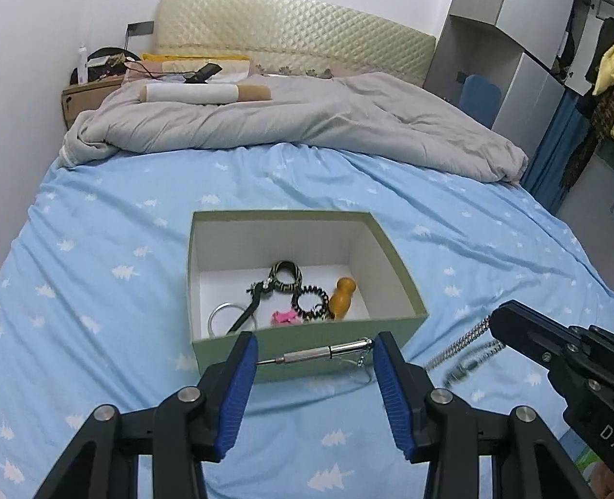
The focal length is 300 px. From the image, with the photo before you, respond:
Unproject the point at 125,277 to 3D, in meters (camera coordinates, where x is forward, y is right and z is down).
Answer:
(0.365, -0.258, 0.037)

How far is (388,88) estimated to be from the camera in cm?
117.0

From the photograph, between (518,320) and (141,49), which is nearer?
(518,320)

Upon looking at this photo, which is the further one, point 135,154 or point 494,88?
point 494,88

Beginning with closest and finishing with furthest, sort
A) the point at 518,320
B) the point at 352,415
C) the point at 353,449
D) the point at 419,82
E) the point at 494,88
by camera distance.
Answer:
the point at 518,320
the point at 353,449
the point at 352,415
the point at 494,88
the point at 419,82

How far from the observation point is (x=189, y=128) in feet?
2.06

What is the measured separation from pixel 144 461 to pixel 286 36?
1.84m

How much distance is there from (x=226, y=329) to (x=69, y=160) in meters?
0.57

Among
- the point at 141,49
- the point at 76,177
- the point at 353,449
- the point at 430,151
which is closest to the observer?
the point at 353,449

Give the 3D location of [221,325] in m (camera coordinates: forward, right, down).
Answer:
(0.349, -0.107, 0.093)

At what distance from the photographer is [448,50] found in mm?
1566

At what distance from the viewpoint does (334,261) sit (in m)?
0.46

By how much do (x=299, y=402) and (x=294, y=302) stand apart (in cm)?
13.9

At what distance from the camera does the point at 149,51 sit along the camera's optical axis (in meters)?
1.26

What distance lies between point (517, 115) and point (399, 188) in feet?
5.67

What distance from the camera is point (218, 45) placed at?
131.3 centimetres

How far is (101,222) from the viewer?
43.1 cm

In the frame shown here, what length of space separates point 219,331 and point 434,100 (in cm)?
129.9

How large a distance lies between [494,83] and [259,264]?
209.6 cm

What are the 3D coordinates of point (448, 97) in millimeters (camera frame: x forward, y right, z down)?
(1835, 1045, -1148)

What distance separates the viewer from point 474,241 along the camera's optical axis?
1.955 ft

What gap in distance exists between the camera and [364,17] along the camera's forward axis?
1.36 metres

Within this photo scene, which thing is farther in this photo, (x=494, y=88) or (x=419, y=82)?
(x=419, y=82)
